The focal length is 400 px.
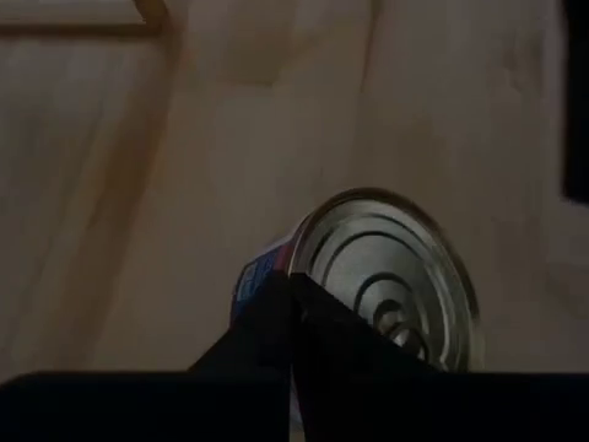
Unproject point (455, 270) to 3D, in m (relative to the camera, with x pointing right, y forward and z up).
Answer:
(0.052, 0.134, -0.016)

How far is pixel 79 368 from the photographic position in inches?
7.52

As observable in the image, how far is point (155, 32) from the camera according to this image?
0.262 meters

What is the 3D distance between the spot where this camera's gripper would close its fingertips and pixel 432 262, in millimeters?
50

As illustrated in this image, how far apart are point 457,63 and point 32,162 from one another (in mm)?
262

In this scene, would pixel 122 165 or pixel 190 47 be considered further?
pixel 190 47

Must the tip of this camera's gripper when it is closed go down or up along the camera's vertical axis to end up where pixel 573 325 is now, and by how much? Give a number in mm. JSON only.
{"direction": "down", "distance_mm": 24}

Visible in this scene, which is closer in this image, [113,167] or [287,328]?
[287,328]

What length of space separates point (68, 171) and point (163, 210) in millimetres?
73

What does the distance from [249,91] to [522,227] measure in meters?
0.162

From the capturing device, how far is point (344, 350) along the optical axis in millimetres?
66

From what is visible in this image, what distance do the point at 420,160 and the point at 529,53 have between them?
88mm

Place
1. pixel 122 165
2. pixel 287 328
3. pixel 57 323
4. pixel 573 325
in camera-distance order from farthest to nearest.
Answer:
pixel 122 165, pixel 57 323, pixel 573 325, pixel 287 328

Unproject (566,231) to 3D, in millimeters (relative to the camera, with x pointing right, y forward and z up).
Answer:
(123, 192, -5)

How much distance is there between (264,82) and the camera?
0.787 ft

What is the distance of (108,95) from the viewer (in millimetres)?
251

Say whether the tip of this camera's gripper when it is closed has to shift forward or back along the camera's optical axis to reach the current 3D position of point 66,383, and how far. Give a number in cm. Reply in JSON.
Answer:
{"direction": "back", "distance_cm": 7.7}

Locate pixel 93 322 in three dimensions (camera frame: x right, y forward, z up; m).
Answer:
(-0.105, 0.199, -0.053)

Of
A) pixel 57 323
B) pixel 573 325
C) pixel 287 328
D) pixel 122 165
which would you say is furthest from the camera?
pixel 122 165

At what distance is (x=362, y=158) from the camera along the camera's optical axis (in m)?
0.215

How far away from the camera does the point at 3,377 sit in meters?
0.193

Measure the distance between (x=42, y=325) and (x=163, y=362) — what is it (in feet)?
0.242

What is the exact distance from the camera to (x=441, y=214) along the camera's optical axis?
0.200 metres

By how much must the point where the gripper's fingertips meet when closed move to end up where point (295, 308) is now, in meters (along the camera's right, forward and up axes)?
(0.000, -0.025, 0.002)

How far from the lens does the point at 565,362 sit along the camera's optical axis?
17.3 cm

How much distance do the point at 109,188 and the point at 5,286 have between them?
0.265 feet

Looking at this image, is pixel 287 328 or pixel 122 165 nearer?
pixel 287 328
